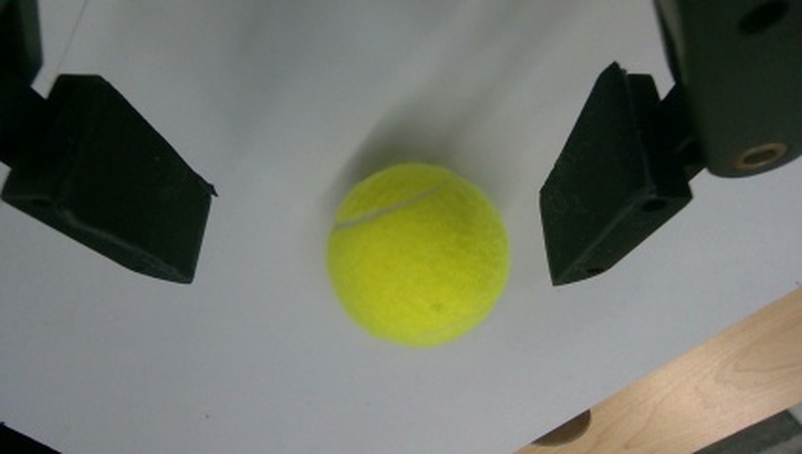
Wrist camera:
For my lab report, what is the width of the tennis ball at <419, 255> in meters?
0.062
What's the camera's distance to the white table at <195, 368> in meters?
0.240
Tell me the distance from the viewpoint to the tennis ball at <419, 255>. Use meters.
0.125
